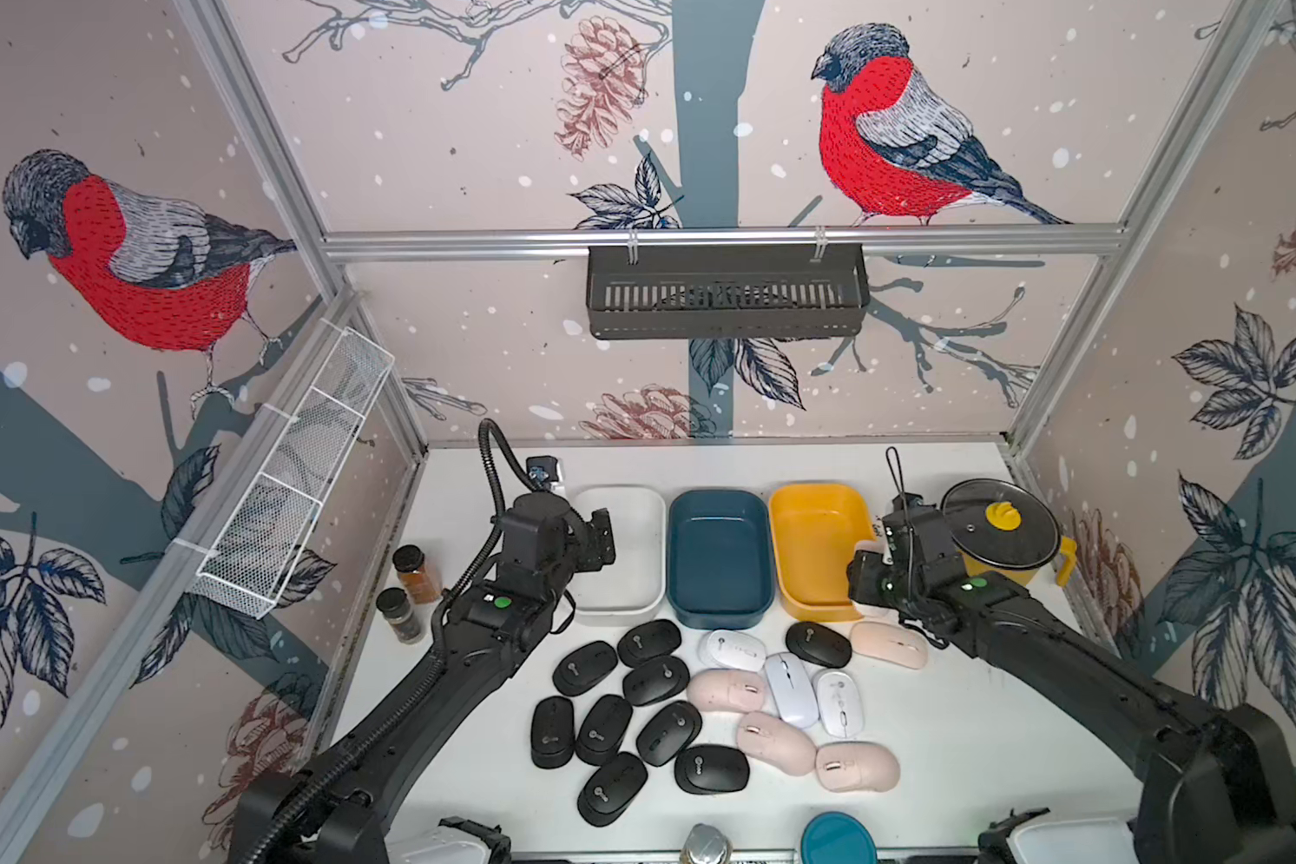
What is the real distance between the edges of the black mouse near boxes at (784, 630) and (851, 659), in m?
0.106
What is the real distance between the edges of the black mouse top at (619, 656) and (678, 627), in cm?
10.0
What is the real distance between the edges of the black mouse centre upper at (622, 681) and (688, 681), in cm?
9.5
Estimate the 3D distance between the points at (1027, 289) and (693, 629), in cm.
77.1
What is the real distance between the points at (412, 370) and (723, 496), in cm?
61.2
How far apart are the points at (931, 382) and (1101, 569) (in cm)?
42.6
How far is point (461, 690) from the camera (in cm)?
63.3
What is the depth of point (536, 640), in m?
0.608
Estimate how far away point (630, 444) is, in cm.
127.0
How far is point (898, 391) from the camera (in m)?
1.206
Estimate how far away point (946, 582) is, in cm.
67.0
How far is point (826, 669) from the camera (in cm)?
92.6
